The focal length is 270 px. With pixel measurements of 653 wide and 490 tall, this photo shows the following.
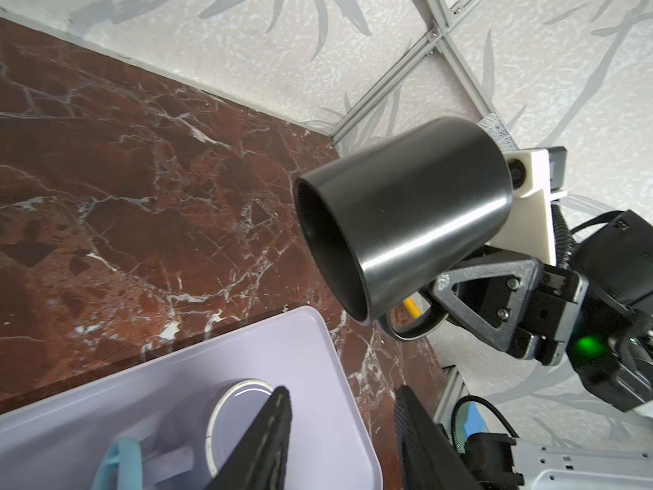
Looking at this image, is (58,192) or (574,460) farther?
(574,460)

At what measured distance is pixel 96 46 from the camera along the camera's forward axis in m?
0.41

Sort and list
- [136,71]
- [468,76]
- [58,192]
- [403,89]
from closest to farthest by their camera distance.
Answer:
[58,192] → [136,71] → [468,76] → [403,89]

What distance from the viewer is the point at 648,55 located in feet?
1.56

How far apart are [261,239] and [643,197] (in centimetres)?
72.6

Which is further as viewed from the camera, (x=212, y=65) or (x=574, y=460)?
(x=212, y=65)

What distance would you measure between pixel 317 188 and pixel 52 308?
269 mm

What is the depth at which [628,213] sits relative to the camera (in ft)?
0.68

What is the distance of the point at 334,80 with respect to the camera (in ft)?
2.26

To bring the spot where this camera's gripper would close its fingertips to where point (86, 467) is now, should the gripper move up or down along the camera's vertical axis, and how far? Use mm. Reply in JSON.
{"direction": "down", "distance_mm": 106}

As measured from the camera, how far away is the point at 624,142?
0.51 meters

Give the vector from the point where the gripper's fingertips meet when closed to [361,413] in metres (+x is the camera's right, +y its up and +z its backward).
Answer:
(0.052, -0.200, -0.340)

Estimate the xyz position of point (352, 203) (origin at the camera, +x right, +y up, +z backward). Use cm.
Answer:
(1.1, 1.7, -12.0)

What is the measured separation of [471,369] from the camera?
2.328 ft

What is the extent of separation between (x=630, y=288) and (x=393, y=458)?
0.40m

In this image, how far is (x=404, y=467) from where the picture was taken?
0.08 m

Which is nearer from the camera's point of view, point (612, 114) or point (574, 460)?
point (574, 460)

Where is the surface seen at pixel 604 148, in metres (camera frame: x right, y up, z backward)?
(0.565, 0.183, -0.523)

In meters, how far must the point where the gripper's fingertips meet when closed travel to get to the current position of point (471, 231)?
0.10

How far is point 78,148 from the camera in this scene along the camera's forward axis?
12.51 inches

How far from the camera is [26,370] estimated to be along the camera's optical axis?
0.22 meters

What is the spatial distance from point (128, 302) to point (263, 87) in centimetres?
50.0

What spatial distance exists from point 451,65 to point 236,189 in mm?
587

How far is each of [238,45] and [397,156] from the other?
1.693ft

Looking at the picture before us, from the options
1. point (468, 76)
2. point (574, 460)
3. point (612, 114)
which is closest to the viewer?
point (574, 460)

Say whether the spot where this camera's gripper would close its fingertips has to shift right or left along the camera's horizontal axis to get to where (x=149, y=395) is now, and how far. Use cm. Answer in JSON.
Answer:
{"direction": "left", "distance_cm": 16.6}

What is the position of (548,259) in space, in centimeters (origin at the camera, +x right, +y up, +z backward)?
(16.9, -1.0, -19.9)
